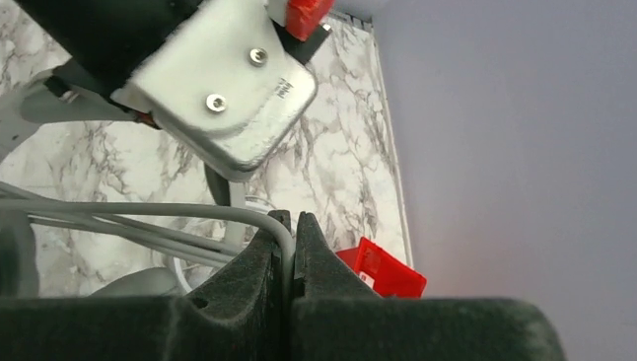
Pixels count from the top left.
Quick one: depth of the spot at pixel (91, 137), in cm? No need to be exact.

About 51 cm

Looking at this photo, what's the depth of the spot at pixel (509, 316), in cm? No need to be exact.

About 3 cm

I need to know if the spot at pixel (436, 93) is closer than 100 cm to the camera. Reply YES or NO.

YES

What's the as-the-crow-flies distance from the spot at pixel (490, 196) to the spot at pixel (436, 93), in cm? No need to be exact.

About 22 cm

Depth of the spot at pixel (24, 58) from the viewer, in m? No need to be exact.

About 0.48 m

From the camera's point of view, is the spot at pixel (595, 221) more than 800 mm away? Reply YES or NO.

NO

